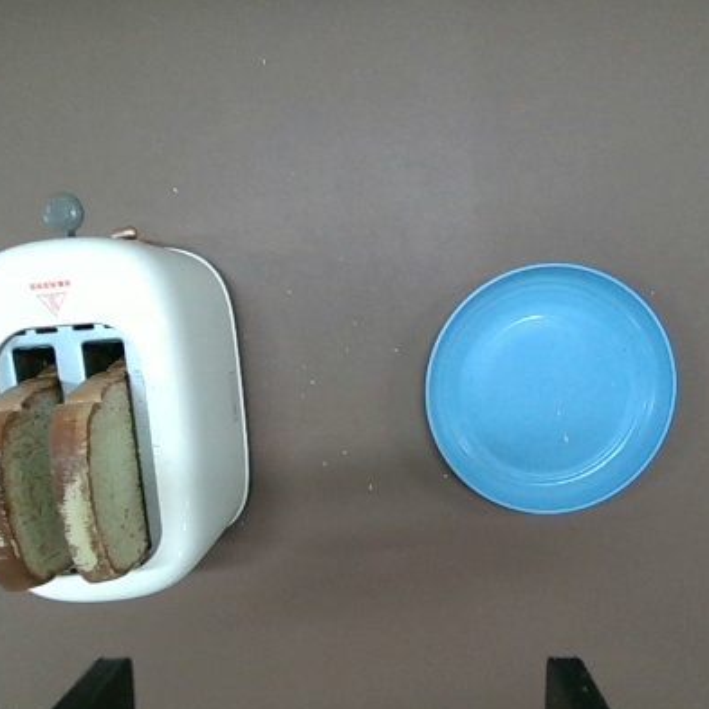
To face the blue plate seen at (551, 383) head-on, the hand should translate 0.142 m to the right and 0.046 m up.
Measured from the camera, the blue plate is 0.564 m away.
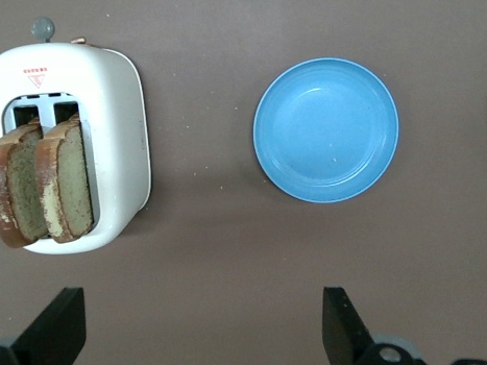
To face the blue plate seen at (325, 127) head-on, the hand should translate 0.142 m to the right and 0.048 m up.
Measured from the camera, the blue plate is 0.562 m away.
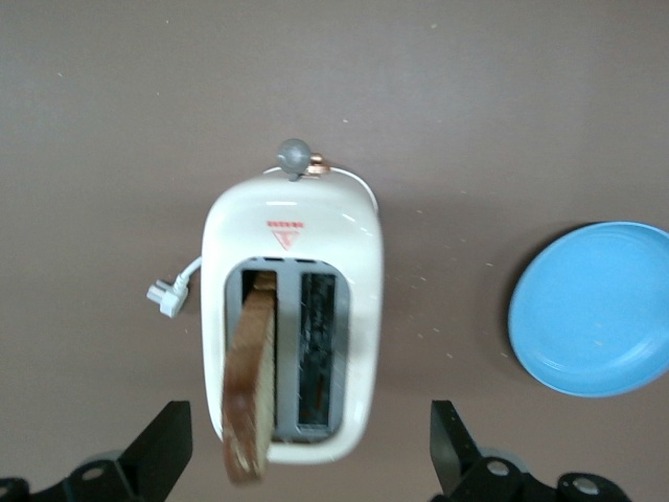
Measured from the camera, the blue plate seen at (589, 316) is 0.442 m away.
